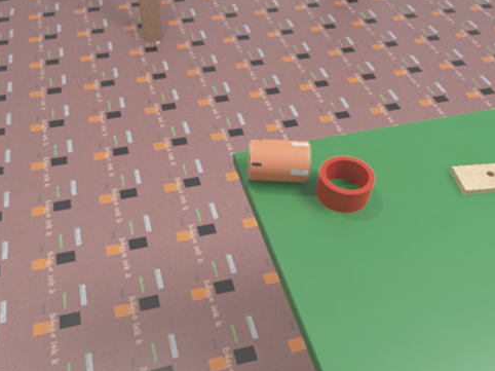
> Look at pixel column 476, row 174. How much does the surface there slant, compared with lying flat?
Approximately 0 degrees.
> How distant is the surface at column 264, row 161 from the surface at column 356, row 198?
Approximately 17 cm.
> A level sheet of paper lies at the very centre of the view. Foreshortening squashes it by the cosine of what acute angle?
Approximately 44 degrees.
